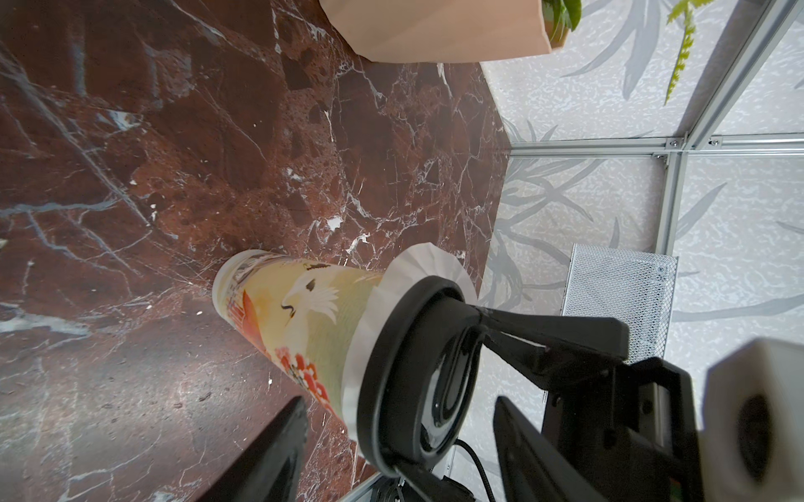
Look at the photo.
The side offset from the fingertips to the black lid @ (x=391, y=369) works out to 0.4 centimetres left.
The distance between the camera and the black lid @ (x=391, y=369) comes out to 11.4 centimetres.
